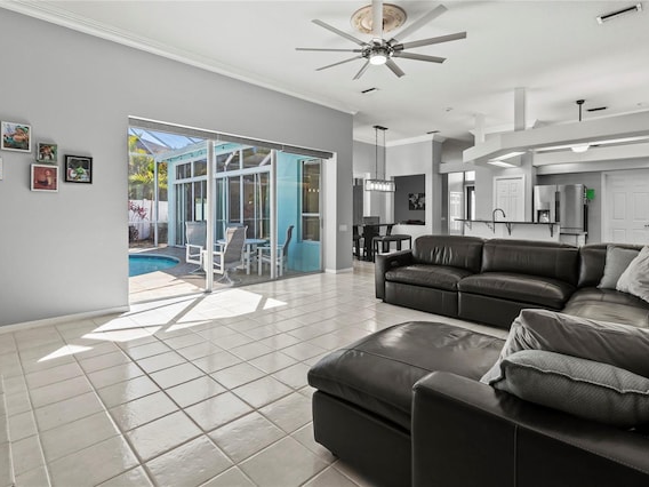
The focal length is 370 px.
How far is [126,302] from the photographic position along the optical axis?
4.33 metres

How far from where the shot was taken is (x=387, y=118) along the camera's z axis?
25.5ft

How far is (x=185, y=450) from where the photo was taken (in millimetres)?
1808

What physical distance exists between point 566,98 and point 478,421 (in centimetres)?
734

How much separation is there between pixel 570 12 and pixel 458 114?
12.4 ft

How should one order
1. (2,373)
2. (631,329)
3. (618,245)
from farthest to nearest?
(618,245), (2,373), (631,329)

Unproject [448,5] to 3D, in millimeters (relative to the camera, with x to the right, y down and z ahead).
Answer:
(1226, -2358, 3668)

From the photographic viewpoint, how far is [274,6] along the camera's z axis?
11.9ft

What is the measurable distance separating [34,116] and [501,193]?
8.72 metres

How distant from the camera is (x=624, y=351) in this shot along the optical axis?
43.5 inches

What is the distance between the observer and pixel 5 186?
11.5 feet

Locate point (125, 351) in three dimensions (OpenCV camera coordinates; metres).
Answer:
(-1.67, 0.91, 3.09)

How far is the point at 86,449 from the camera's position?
182 cm

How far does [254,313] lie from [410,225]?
6.94 meters

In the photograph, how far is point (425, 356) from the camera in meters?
1.76

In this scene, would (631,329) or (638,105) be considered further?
(638,105)

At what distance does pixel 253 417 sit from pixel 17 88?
3.85 meters

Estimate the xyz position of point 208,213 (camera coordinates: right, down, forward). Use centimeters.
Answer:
(-169, -44, 537)

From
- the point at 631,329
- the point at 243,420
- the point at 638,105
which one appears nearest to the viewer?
the point at 631,329

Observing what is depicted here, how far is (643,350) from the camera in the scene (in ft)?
3.58

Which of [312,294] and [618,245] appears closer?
[618,245]

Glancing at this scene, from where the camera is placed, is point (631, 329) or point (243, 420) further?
point (243, 420)

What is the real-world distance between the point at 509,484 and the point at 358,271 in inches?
252
